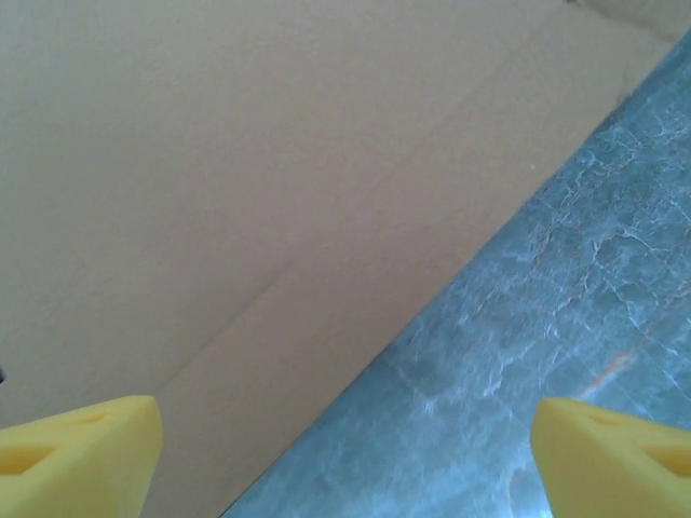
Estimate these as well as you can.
Q1. Of the two, the spot at (384, 316) and the spot at (98, 426), which one is farther back?
A1. The spot at (384, 316)

Q2. Estimate depth: the spot at (261, 29). A rough figure will do.
A2. 0.21 meters

Q3. How far apart are the spot at (496, 128) and the spot at (384, 316) in real space, point to point? A rough figure will do.
A3. 0.10 meters

Q4. What distance is the spot at (180, 450) from the camera at? A rough figure will do.
A4. 0.18 meters

Q5. Check: the spot at (496, 128) nearer than 0.3 meters to camera? (yes/no)
A5. Yes

